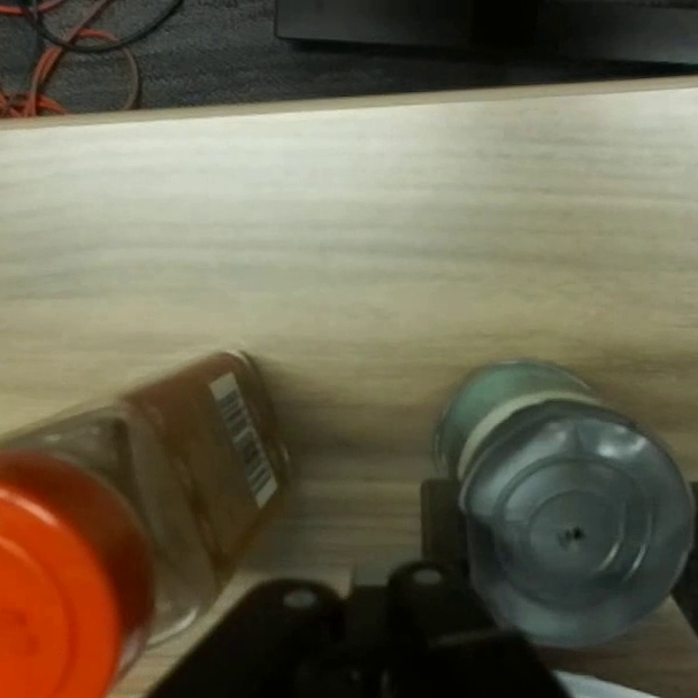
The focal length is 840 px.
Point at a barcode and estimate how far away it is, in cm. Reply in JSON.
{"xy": [224, 386], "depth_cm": 19.0}
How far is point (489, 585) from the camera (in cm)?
15.2
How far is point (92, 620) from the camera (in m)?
0.119
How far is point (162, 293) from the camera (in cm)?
21.6
